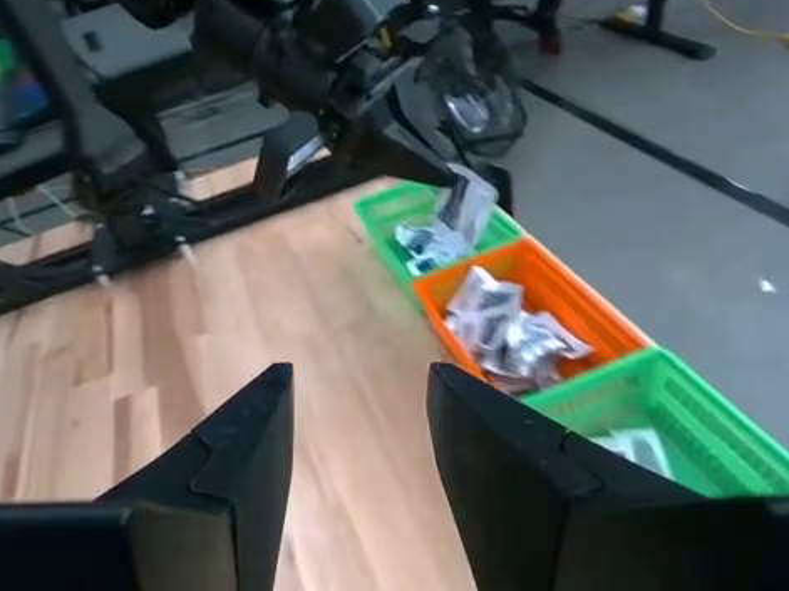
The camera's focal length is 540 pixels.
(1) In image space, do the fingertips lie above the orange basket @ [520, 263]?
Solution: no
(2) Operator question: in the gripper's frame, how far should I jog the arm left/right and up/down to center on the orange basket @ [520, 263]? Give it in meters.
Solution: 0.17 m right / 0.09 m down
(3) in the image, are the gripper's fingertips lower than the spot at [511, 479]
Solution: no
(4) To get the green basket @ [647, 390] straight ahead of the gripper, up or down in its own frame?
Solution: down
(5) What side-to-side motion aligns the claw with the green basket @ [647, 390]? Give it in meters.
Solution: 0.21 m right
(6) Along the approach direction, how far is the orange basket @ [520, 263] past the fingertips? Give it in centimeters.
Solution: 36 cm
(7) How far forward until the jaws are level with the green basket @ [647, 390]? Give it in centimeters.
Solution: 22 cm
